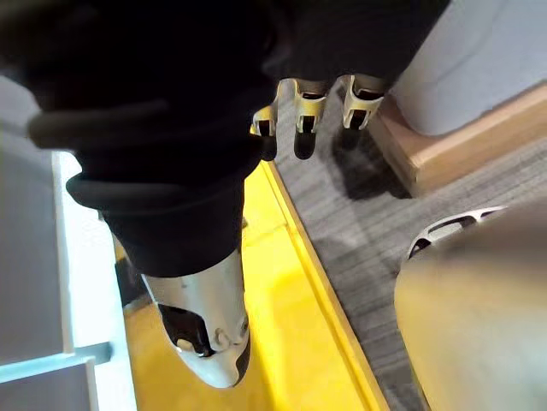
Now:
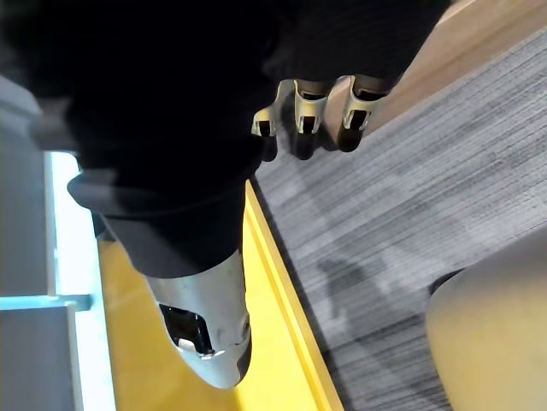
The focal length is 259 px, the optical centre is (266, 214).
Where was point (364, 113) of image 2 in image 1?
on the gripper
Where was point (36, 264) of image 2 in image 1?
[49, 313]
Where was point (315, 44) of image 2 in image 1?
on the gripper
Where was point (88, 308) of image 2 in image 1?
[108, 359]
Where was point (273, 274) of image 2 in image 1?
[366, 395]
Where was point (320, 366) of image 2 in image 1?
out of view
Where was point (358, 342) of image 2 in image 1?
out of view
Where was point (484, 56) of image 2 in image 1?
out of view
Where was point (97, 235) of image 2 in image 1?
[125, 305]
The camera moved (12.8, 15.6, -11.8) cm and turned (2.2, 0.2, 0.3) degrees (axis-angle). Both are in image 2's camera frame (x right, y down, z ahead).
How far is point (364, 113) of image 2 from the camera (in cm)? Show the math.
Same point in image 1: it moves with the camera, so can't triangulate
Depth by eye ≈ 13.5 cm
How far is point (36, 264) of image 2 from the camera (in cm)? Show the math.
Same point in image 1: (49, 313)
Lens distortion: small
Corrected for the turn = (49, 313) rotated by (-2.2, -0.2, -0.3) degrees = (45, 326)
Disparity in y = 326 − 264 = 62 px
Pixels from centre = 326 − 214 = 112 px
Depth = (focal length × move down − pixels from centre × move ahead) / disparity = (259 × 15.6 − 112 × (-11.8)) / 62 = (4040.4 − (-1321.6)) / 62 = 5362 / 62 = 86.5 cm
